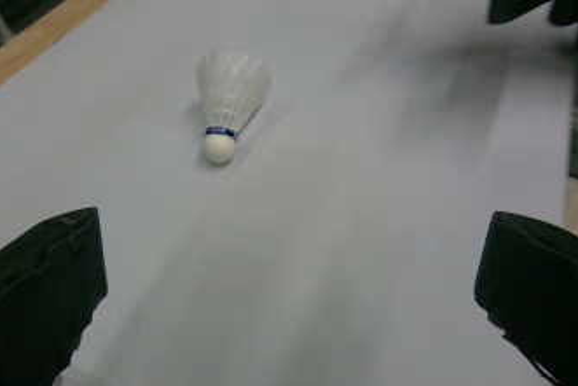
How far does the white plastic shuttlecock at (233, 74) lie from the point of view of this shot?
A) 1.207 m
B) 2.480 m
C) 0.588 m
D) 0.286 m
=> D)
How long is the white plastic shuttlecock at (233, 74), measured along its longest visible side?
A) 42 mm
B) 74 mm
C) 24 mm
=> B)
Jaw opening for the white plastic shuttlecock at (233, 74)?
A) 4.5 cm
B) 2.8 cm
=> A)
